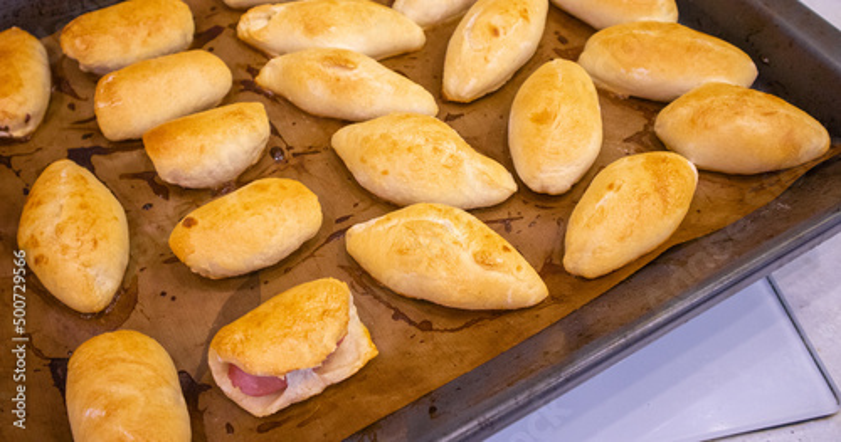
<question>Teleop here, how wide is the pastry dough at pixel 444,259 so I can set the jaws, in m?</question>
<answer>0.052 m</answer>
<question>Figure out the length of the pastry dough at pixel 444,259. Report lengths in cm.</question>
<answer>11.2 cm</answer>
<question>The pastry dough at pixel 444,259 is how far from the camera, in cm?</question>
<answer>50.3 cm</answer>
